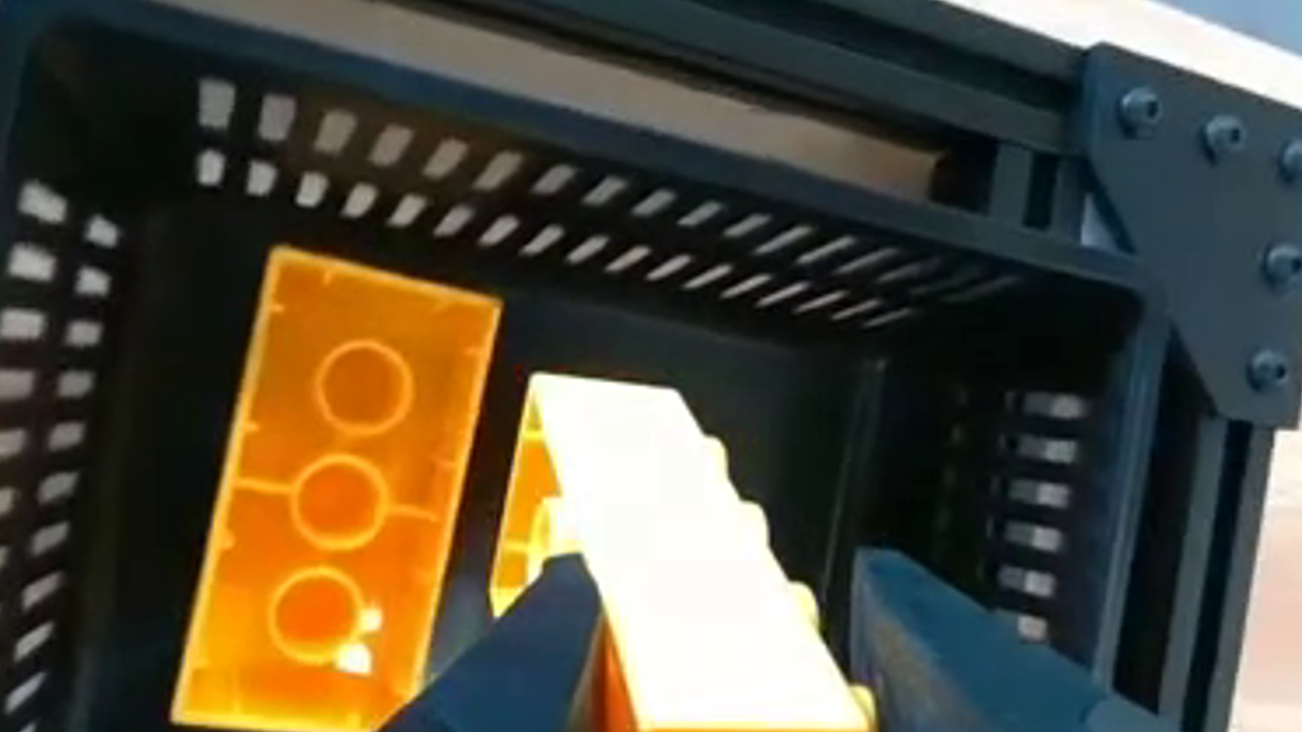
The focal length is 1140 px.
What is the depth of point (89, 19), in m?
0.114
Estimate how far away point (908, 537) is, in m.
0.207
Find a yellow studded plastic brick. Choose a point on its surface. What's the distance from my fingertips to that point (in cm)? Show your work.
Where the fingertips would meet: at (726, 606), depth ~ 10.9 cm
Yellow studded plastic brick: at (369, 341), depth ~ 15.8 cm
Ahead = object depth - fingertip depth = 15.8 - 10.9 = 4.9 cm
Right of the fingertips ~ -4.5 cm
Down from the fingertips ~ -2.8 cm
Straight-line distance = sqrt(ahead**2 + right**2 + down**2) = sqrt(4.9**2 + (-4.5)**2 + (-2.8)**2) = 7.2 cm
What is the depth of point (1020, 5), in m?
0.223
